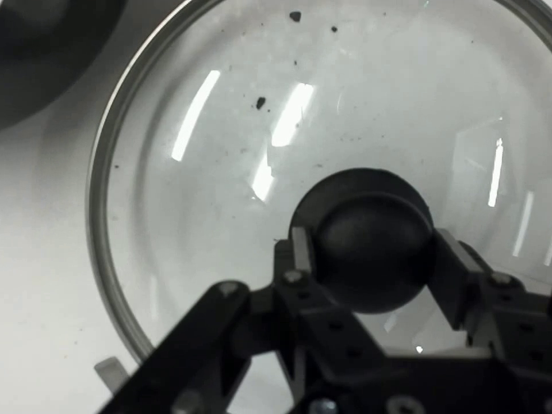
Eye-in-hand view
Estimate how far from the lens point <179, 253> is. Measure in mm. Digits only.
252
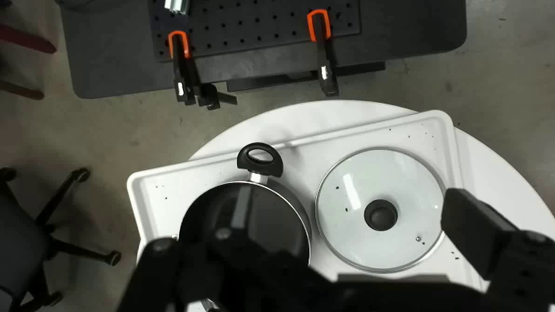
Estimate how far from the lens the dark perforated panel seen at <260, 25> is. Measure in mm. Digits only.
482
